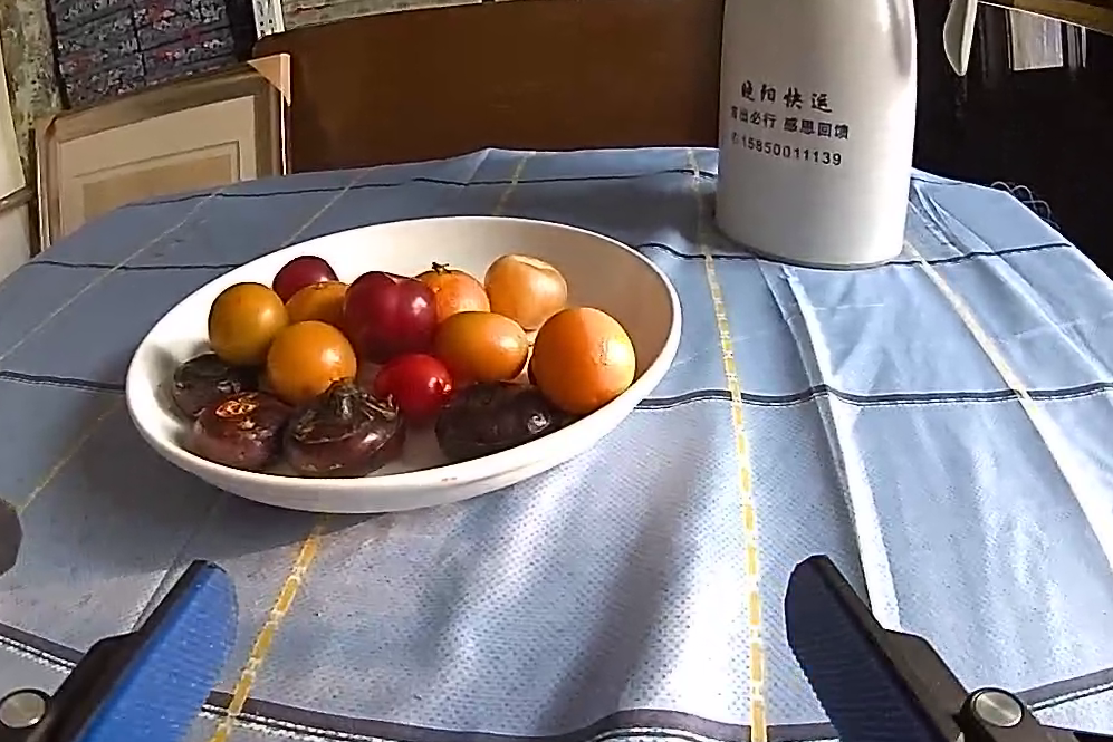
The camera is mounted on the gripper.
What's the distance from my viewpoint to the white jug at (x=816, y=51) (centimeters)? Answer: 34.8 centimeters.
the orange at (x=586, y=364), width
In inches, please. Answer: 1.5 inches.
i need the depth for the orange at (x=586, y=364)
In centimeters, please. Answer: 23.9 centimeters.
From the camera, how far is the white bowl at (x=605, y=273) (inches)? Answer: 14.1 inches.
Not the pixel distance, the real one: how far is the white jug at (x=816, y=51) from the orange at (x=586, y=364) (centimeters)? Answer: 26.5 centimeters.
